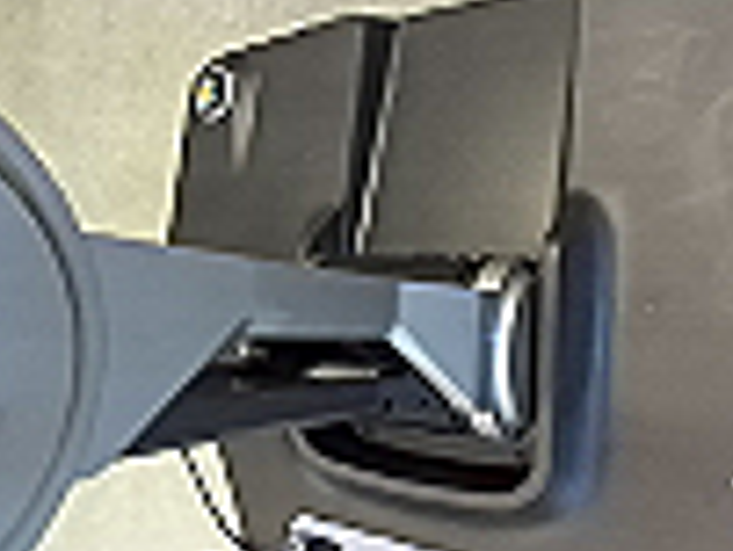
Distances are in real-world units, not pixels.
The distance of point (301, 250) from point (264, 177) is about 9.4 cm.
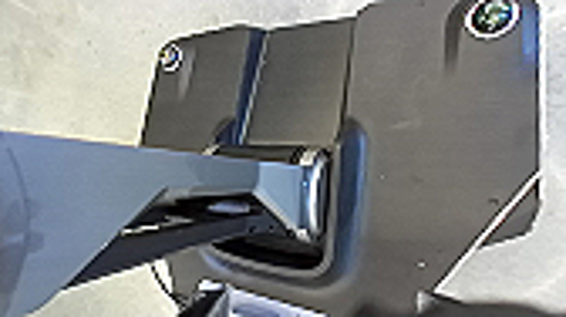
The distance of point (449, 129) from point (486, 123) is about 4.0 cm.
